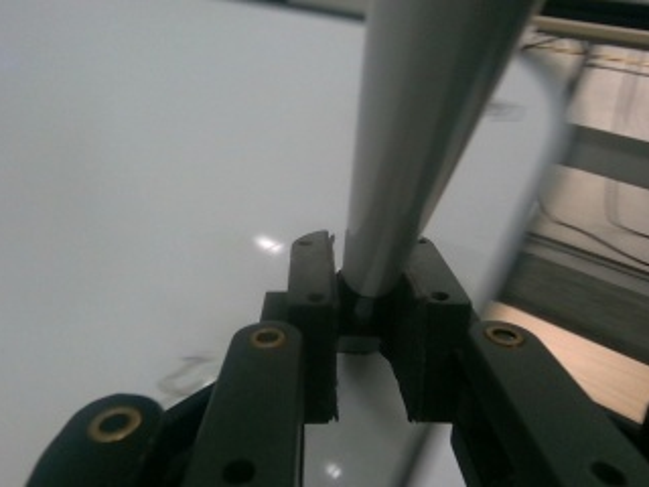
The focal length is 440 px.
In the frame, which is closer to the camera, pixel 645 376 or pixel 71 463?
pixel 71 463

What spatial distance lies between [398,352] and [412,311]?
0.01 metres

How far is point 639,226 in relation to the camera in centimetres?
157.1

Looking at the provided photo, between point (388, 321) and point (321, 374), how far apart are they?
23 mm

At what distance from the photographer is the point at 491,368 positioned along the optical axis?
0.07 m

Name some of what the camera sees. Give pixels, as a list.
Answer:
- marker (418, 132)

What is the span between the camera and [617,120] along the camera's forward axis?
1317 millimetres

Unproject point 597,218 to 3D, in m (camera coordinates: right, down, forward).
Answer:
(0.976, -0.091, 1.580)

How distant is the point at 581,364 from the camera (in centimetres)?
33.2

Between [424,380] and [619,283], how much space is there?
5.363 ft

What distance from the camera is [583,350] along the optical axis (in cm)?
34.4

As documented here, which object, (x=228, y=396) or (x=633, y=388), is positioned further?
(x=633, y=388)

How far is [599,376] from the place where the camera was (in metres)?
0.33

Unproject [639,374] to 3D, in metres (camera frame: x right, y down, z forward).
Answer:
(0.236, 0.098, 0.330)

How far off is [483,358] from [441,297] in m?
0.01

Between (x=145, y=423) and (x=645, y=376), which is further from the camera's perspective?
(x=645, y=376)

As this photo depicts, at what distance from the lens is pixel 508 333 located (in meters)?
0.07

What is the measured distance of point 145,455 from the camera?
2.05 inches
